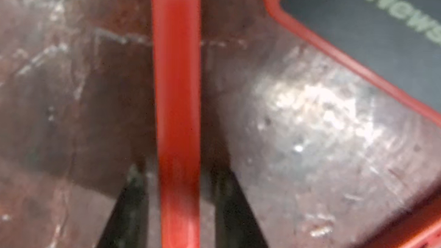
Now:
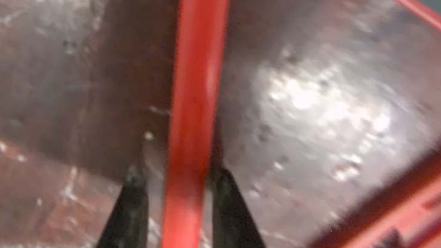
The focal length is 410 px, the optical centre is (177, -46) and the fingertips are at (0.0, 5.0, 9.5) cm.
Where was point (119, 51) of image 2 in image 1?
[100, 119]
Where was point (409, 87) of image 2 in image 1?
[380, 153]
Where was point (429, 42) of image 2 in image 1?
[397, 114]
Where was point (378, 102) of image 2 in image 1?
[351, 167]
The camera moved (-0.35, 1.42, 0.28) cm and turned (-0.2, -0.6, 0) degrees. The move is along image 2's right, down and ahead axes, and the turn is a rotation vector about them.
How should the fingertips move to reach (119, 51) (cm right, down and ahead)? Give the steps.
In image 1: (100, 119)
Lens distortion: small
With the camera's turn undone = (100, 119) rotated by (0.2, 0.6, 0) degrees = (105, 117)
Disparity in y = 117 - 51 = 66 px
Pixels from centre = 117 - (-46) = 163 px
Depth = (focal length * move down - pixels from centre * move ahead) / disparity = (410 * 1.42 - 163 * 0.28) / 66 = (582.2 - 45.64) / 66 = 536.56 / 66 = 8.1 cm
Right of the camera = (x - centre x) * depth / focal length = (119 - 177) * 8.1 / 410 = -1.1 cm
Down from the camera = (y - centre y) * depth / focal length = (51 - (-46)) * 8.1 / 410 = 1.9 cm
From the fingertips = (right, down, depth) - fingertips = (-1.1, 1.9, 8.1) - (0.0, 5.0, 9.5) = (-1.1, -3.1, -1.4) cm
If I closed now, would that point be between the fingertips? no
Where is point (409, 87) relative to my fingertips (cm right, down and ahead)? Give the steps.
In image 1: (380, 153)
Lens distortion: small
With the camera's turn undone = (380, 153) rotated by (0.2, 0.6, 0) degrees = (385, 152)
Disparity in y = 152 - 87 = 65 px
Pixels from centre = 152 - (-46) = 198 px
Depth = (focal length * move down - pixels from centre * move ahead) / disparity = (410 * 1.42 - 198 * 0.28) / 65 = (582.2 - 55.44) / 65 = 526.76 / 65 = 8.1 cm
Right of the camera = (x - centre x) * depth / focal length = (409 - 177) * 8.1 / 410 = 4.6 cm
Down from the camera = (y - centre y) * depth / focal length = (87 - (-46)) * 8.1 / 410 = 2.6 cm
From the fingertips = (right, down, depth) - fingertips = (4.6, 2.6, 8.1) - (0.0, 5.0, 9.5) = (4.6, -2.4, -1.4) cm
If I closed now, would that point be between the fingertips? no
